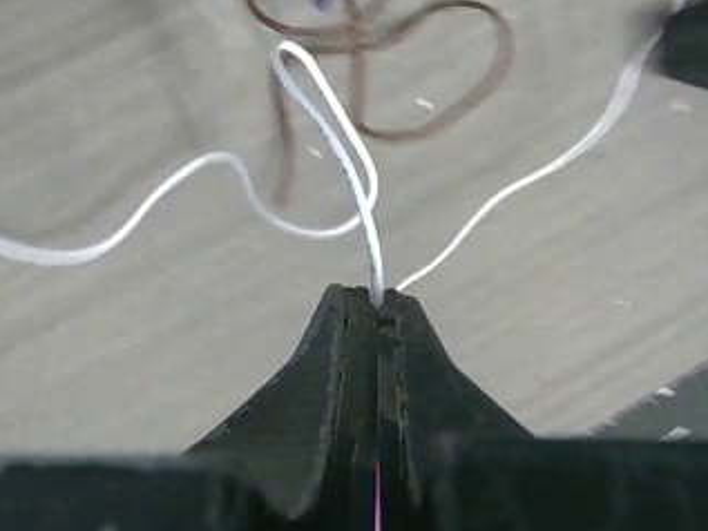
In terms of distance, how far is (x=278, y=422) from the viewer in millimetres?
89

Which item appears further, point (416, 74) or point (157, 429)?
point (157, 429)

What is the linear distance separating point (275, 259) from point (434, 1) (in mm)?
86

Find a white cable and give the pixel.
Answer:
[327,117]

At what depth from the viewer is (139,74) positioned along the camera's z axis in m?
0.215

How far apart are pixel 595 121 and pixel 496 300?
6.9 centimetres

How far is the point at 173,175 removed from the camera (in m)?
0.232

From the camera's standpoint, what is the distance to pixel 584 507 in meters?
0.033

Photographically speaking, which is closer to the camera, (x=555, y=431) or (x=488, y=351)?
(x=488, y=351)

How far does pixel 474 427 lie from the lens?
3.41 inches

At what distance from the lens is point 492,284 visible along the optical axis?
0.965ft

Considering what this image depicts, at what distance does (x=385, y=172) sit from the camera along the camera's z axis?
0.839 ft

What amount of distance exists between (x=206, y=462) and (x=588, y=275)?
287mm

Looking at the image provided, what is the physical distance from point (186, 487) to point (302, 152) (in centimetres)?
21.2

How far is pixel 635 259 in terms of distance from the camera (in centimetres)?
31.3

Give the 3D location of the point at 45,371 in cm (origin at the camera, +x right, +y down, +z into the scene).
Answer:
(-8.5, 2.9, 25.0)

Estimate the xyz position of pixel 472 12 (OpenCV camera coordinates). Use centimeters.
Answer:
(3.3, -7.0, 23.8)

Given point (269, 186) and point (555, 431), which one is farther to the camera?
point (555, 431)
